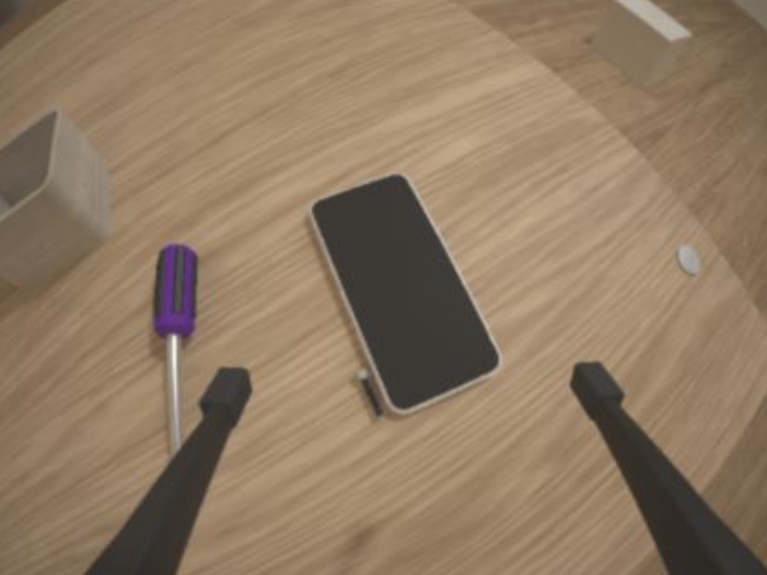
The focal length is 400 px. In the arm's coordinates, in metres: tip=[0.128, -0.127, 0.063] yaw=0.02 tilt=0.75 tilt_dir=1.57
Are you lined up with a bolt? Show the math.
Bolt: pixel (369, 390)
Going straight down, the gripper lands at: (399, 407)
Gap right in the picture ≈ -0.016 m
Gap up in the picture ≈ 0.009 m
Picture right, in the arm's axes = (cos(yaw), sin(yaw)) = (cos(0.02), sin(0.02)) = (1.000, 0.020)
Picture up, in the arm's axes = (-sin(yaw), cos(yaw)) = (-0.020, 1.000)
Move = gap right × picture right + gap up × picture up = -0.016 × (1.000, 0.020) + 0.009 × (-0.020, 1.000) = (-0.016, 0.009) m
Goal = tip + move = (0.128, -0.127) + (-0.016, 0.009) = (0.112, -0.118) m
Length of the move = √((-0.016)² + 0.009²) = 0.018 m
Lined up (within 0.02 m)? 0.018 < 0.02, so yes
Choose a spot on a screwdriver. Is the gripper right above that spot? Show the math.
Screwdriver: pixel (175, 324)
Going straight down, the gripper lands at: (399, 407)
Gap right in the picture ≈ -0.125 m
Gap up in the picture ≈ 0.041 m
Picture right, in the arm's axes = (cos(yaw), sin(yaw)) = (cos(0.02), sin(0.02)) = (1.000, 0.020)
Picture up, in the arm's axes = (-sin(yaw), cos(yaw)) = (-0.020, 1.000)
Move = gap right × picture right + gap up × picture up = -0.125 × (1.000, 0.020) + 0.041 × (-0.020, 1.000) = (-0.126, 0.038) m
Goal = tip + move = (0.128, -0.127) + (-0.126, 0.038) = (0.002, -0.089) m
Length of the move = √((-0.126)² + 0.038²) = 0.132 m
Lined up (within 0.02 m)? 0.132 ≥ 0.02, so no
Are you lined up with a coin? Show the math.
Coin: pixel (688, 260)
Going straight down, the gripper lands at: (399, 407)
Gap right in the picture ≈ 0.226 m
Gap up in the picture ≈ 0.095 m
Picture right, in the arm's axes = (cos(yaw), sin(yaw)) = (cos(0.02), sin(0.02)) = (1.000, 0.020)
Picture up, in the arm's axes = (-sin(yaw), cos(yaw)) = (-0.020, 1.000)
Move = gap right × picture right + gap up × picture up = 0.226 × (1.000, 0.020) + 0.095 × (-0.020, 1.000) = (0.224, 0.100) m
Goal = tip + move = (0.128, -0.127) + (0.224, 0.100) = (0.352, -0.027) m
Length of the move = √(0.224² + 0.100²) = 0.245 m
Lined up (within 0.02 m)? 0.245 ≥ 0.02, so no
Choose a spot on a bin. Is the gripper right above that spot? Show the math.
Bin: pixel (47, 215)
Going straight down, the gripper lands at: (399, 407)
Gap right in the picture ≈ -0.231 m
Gap up in the picture ≈ 0.105 m
Picture right, in the arm's axes = (cos(yaw), sin(yaw)) = (cos(0.02), sin(0.02)) = (1.000, 0.020)
Picture up, in the arm's axes = (-sin(yaw), cos(yaw)) = (-0.020, 1.000)
Move = gap right × picture right + gap up × picture up = -0.231 × (1.000, 0.020) + 0.105 × (-0.020, 1.000) = (-0.233, 0.100) m
Goal = tip + move = (0.128, -0.127) + (-0.233, 0.100) = (-0.105, -0.027) m
Length of the move = √((-0.233)² + 0.100²) = 0.254 m
Lined up (within 0.02 m)? 0.254 ≥ 0.02, so no
